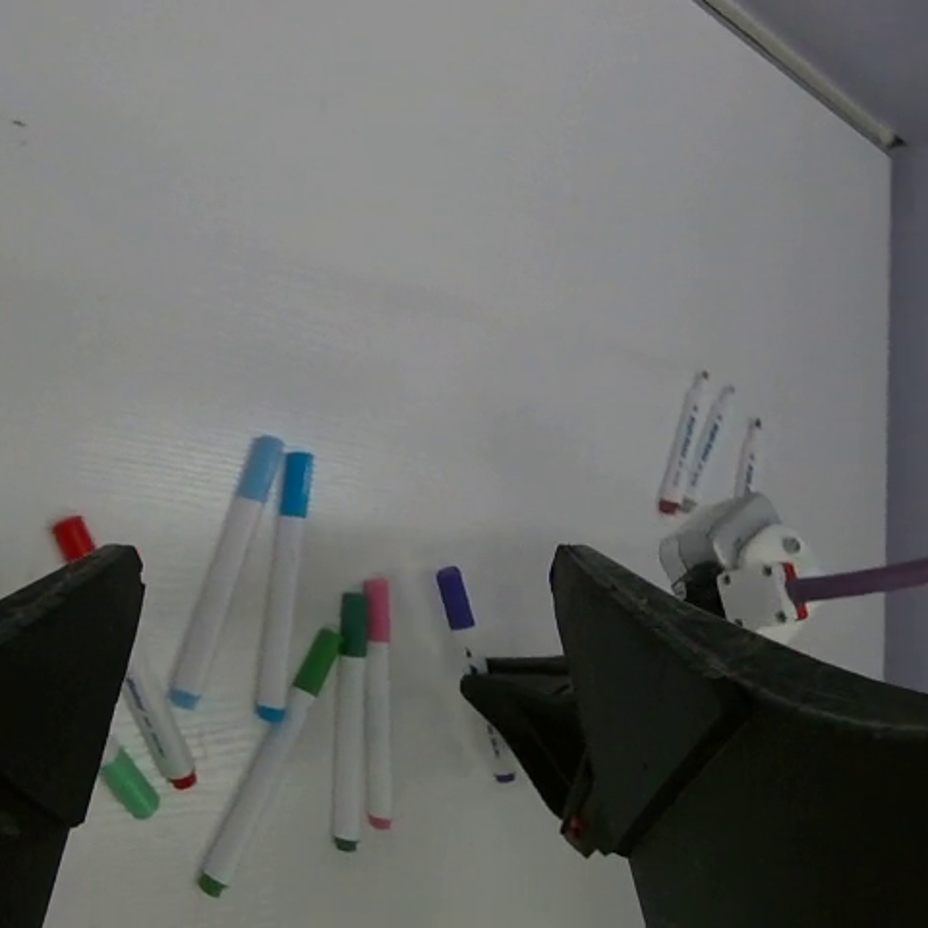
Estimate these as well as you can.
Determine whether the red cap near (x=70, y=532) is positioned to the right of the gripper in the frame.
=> no
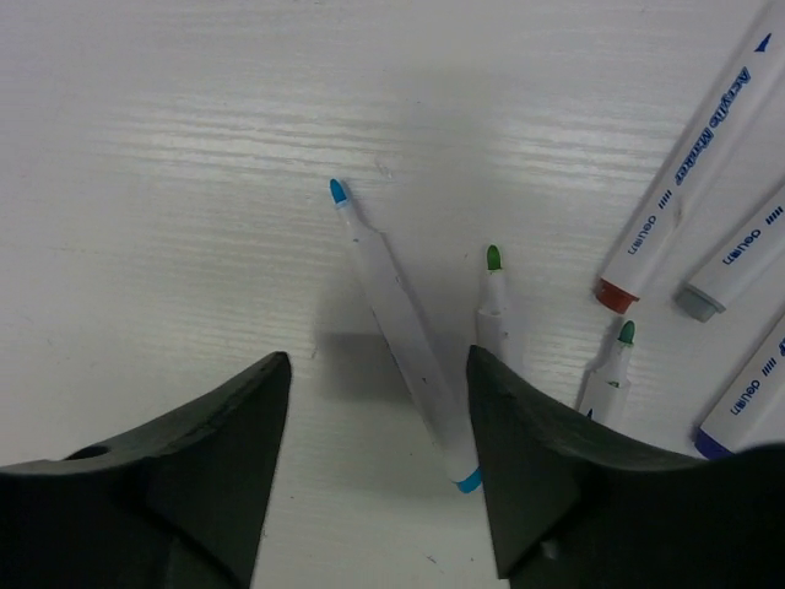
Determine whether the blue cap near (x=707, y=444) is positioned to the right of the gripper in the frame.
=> yes
